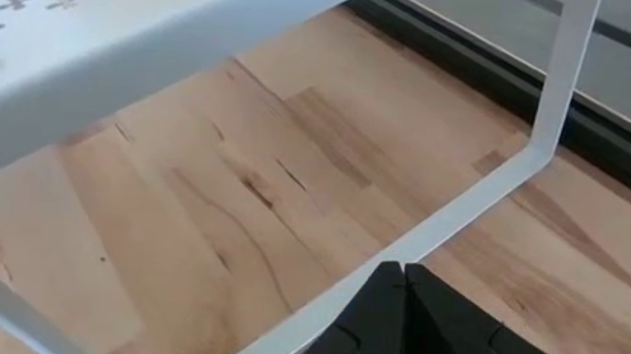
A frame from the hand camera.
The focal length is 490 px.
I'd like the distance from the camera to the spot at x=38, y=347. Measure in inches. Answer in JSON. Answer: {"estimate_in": 5.1}
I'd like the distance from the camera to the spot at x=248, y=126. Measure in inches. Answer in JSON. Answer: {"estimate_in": 12.1}
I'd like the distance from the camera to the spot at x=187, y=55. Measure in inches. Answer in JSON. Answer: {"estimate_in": 4.0}
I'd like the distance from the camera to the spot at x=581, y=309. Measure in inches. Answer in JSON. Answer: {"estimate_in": 7.9}
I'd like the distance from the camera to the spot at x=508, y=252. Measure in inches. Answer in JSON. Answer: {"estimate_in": 8.8}
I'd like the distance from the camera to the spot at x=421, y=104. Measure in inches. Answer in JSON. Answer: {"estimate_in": 11.8}
